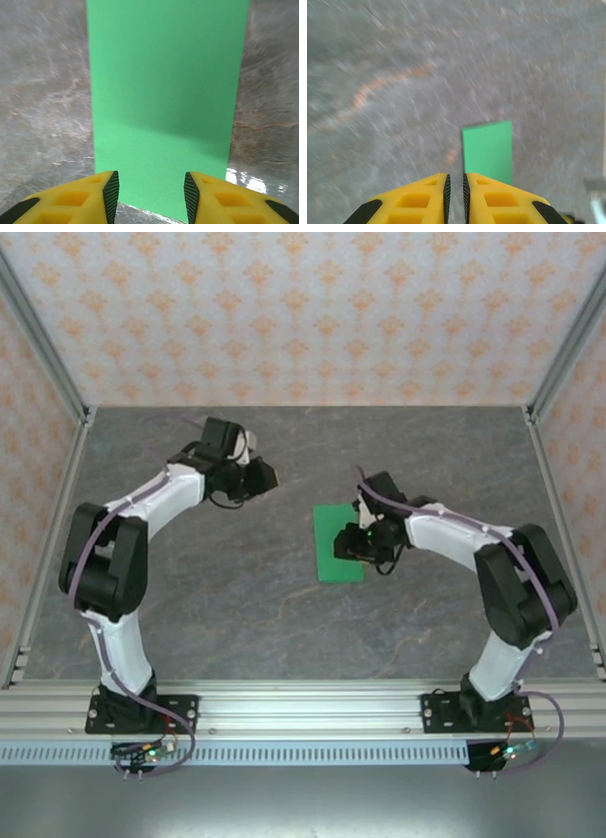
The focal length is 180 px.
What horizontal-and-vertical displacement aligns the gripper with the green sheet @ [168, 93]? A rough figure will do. 1 centimeter to the right and 3 centimeters up
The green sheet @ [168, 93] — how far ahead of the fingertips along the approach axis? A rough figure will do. 4 centimeters
